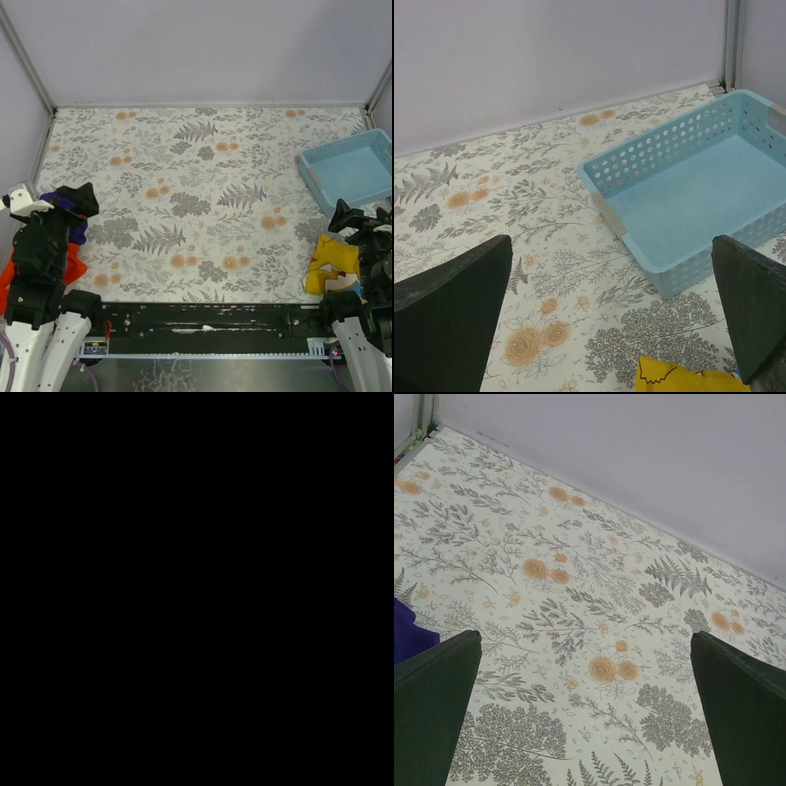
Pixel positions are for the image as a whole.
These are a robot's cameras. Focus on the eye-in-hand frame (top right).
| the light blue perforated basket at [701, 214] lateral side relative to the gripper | right |
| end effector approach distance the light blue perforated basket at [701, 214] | 22.1 centimeters |
